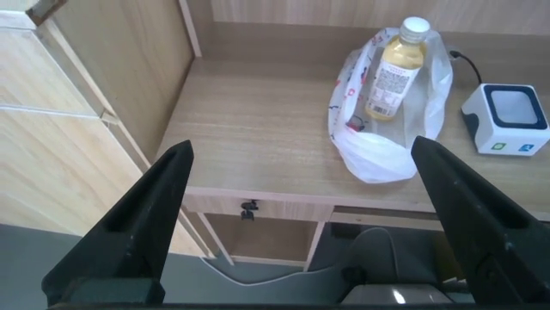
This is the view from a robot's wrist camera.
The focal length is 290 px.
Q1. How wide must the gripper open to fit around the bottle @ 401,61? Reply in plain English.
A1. Best guess: 2.3 in.

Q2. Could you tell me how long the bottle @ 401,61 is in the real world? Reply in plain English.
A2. It comes to about 6.8 in.

